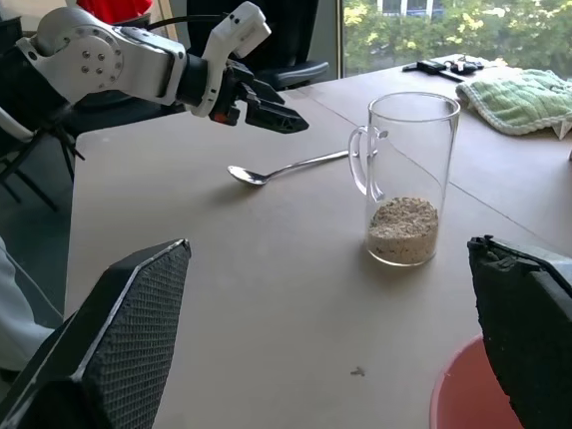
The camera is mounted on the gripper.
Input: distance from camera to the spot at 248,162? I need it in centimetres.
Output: 49.3
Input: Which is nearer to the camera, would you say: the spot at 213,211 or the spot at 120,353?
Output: spot at 120,353
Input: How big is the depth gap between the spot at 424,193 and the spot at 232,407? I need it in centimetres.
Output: 4.7
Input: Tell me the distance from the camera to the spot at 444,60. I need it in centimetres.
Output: 77.2
